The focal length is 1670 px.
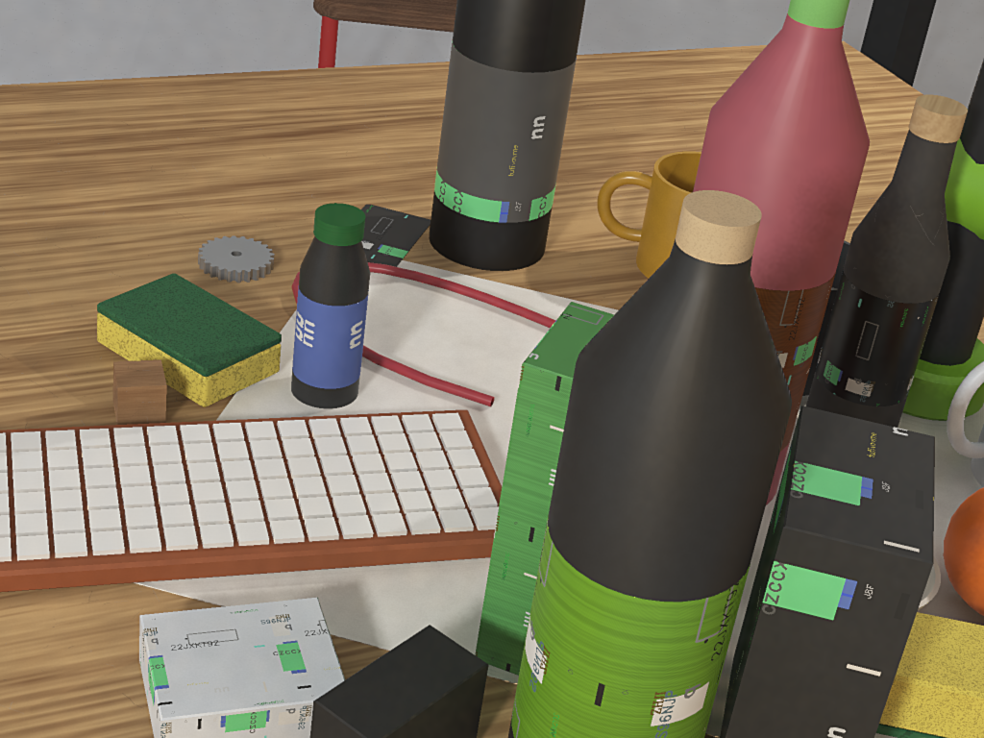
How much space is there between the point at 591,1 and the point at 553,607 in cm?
375.0

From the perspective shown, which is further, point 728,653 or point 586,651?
point 728,653

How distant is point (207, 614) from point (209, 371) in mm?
224

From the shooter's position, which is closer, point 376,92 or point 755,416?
point 755,416

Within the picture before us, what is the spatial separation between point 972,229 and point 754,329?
1.539 ft

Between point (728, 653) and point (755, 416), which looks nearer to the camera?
point (755, 416)

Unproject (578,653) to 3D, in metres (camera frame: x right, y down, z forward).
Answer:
(0.036, 0.120, 0.703)

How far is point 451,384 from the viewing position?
3.507 ft

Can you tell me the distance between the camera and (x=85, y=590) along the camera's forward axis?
87.0cm

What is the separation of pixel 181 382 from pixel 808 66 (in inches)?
16.61

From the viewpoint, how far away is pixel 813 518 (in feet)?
2.38

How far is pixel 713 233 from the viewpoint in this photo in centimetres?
62.1

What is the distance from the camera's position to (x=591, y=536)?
0.67 metres

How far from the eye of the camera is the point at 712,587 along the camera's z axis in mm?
680

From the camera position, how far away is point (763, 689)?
764mm

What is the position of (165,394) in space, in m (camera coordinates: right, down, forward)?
(-0.194, 0.015, 0.993)

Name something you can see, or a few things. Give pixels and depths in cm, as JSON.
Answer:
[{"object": "cube", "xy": [139, 392], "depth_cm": 98.7}, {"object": "sponge", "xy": [189, 338], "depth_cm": 103.4}]

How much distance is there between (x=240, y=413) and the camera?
102.3 cm
